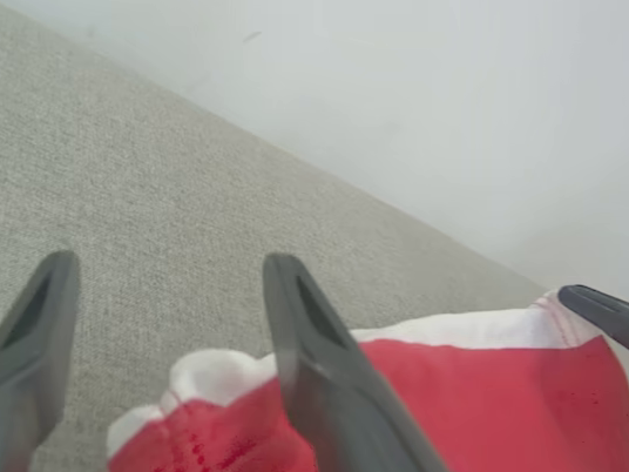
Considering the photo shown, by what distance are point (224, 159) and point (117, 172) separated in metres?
0.089

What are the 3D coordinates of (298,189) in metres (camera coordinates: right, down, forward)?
(-0.010, -0.027, 0.345)

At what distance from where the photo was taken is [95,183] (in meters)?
0.207

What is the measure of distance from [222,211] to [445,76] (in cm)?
38.4

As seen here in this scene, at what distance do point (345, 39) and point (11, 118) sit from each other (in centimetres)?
38.0

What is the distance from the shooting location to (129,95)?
11.09 inches

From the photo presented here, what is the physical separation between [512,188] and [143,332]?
1.994ft

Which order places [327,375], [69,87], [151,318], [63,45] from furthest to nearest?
[63,45]
[69,87]
[151,318]
[327,375]

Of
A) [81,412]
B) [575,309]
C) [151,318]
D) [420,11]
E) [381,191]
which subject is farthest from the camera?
[381,191]

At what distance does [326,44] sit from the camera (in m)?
0.524

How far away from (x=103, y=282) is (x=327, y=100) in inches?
16.68

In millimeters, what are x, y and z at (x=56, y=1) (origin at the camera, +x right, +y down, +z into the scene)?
(-203, -192, 426)

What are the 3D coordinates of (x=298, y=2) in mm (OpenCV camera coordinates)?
(-14, -194, 491)

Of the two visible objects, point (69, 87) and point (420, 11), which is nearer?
point (69, 87)

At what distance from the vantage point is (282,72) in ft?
1.744

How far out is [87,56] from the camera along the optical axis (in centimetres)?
28.0

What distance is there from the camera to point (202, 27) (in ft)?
1.573

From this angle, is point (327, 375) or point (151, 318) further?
point (151, 318)

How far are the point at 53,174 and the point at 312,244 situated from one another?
0.477 ft

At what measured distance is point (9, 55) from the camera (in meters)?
0.226

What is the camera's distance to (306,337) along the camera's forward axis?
0.088 meters

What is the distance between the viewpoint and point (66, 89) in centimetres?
24.0

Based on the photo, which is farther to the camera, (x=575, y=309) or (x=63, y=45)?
(x=575, y=309)
